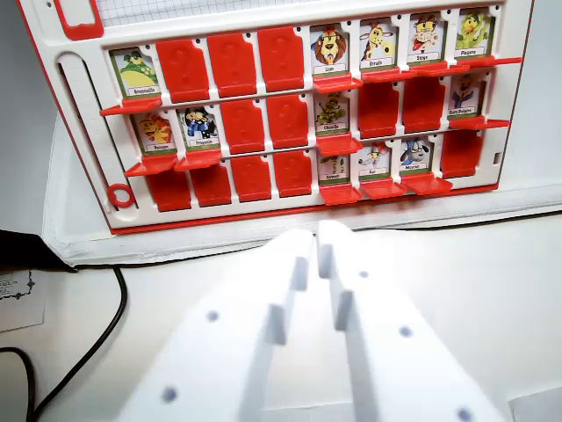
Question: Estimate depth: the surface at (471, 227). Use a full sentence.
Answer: The camera is separated from the surface at (471, 227) by 10.3 in.

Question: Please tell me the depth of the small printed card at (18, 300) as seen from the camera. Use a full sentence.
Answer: As far as I can tell, the small printed card at (18, 300) is 9.9 in from the camera.

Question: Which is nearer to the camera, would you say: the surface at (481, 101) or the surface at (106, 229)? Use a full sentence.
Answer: Of the surface at (106, 229) and the surface at (481, 101), the one nearer the lens is the surface at (481, 101).

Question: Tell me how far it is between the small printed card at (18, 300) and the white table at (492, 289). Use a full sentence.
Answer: The distance from the small printed card at (18, 300) to the white table at (492, 289) is 15.2 in.

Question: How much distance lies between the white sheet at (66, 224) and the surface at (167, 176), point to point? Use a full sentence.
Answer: distance from the white sheet at (66, 224) to the surface at (167, 176) is roughly 4.4 in

